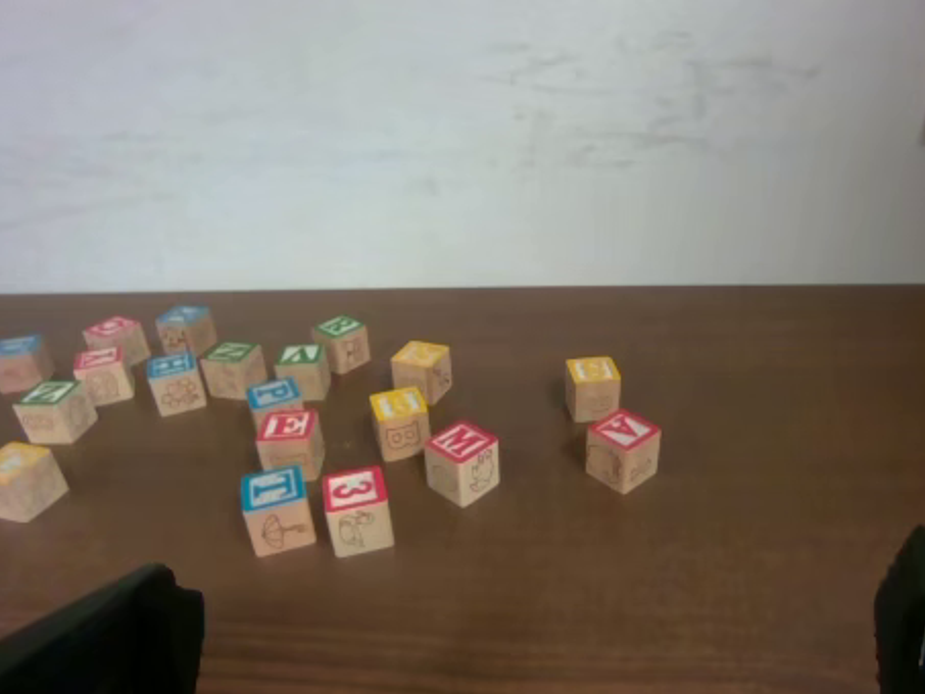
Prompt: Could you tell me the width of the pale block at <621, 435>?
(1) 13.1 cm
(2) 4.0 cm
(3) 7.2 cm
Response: 2

